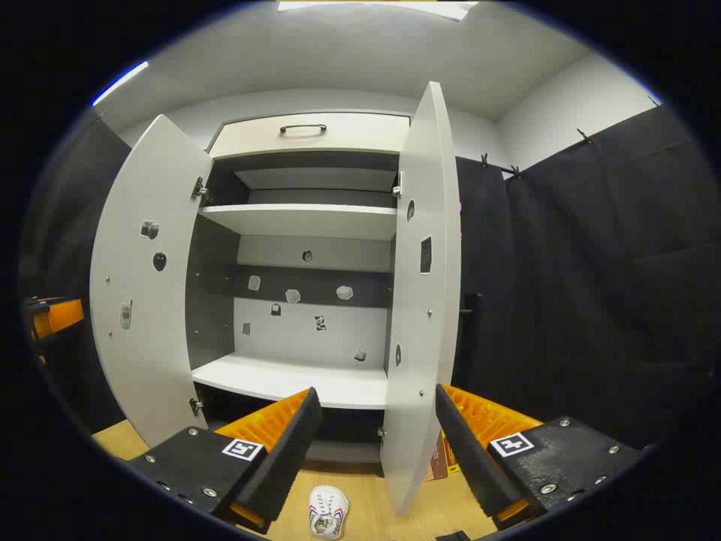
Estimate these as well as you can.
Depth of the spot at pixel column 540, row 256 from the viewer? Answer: Its depth is about 84.6 centimetres.
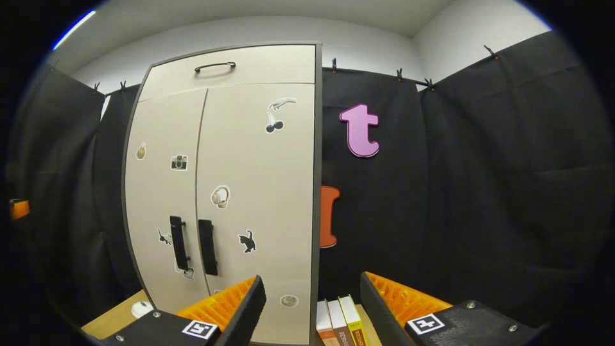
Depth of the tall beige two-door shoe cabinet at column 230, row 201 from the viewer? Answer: Its depth is about 40.4 centimetres.
